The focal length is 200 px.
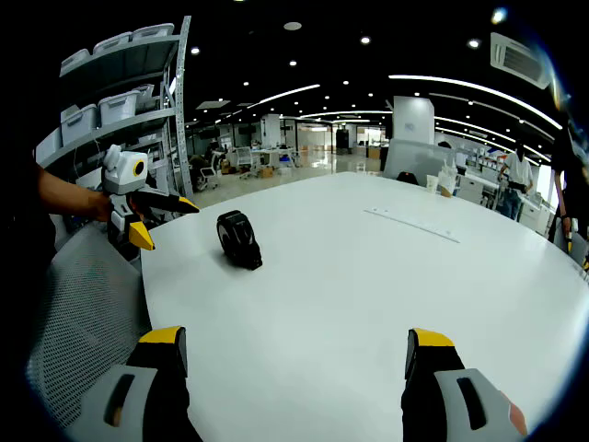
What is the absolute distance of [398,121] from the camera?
149.19 inches

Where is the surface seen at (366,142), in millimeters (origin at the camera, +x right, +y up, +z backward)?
(1946, 2583, -4769)

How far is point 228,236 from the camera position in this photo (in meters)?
0.33

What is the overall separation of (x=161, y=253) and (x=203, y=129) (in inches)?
235.95

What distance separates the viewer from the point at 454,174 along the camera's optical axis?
2.209 feet

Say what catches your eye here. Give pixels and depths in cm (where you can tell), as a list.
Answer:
- mesh chair (83, 313)
- tape measure (239, 239): 31.2 cm

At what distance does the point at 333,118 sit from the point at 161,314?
18.924 ft

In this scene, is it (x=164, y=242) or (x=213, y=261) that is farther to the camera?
(x=164, y=242)

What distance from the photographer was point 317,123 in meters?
4.81

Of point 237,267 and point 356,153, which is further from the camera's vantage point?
point 356,153

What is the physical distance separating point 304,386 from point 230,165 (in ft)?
17.42

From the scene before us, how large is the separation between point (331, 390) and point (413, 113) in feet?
17.56

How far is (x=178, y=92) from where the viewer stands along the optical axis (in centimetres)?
66.8

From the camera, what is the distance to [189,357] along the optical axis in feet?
0.55

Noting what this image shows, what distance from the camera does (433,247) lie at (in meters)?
0.35

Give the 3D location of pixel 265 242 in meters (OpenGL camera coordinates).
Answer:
(-0.066, -0.017, -0.404)

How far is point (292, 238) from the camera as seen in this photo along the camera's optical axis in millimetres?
414

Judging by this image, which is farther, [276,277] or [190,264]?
[190,264]
